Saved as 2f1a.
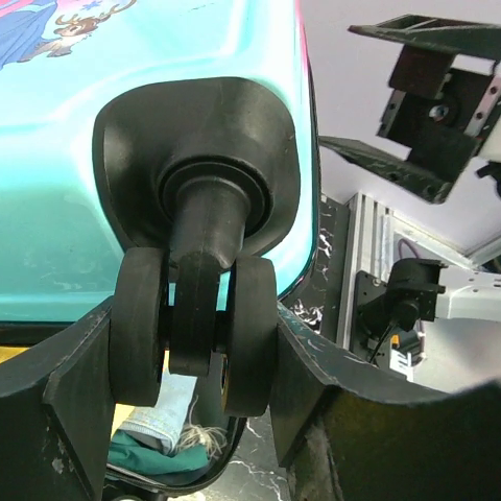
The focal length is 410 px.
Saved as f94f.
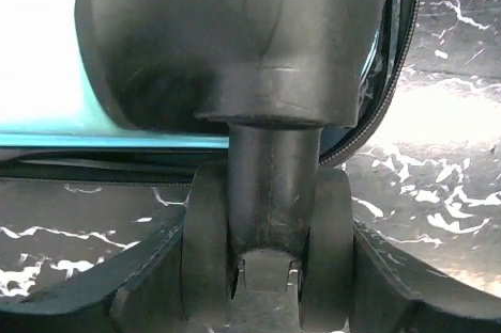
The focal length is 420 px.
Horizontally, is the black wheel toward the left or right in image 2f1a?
Left

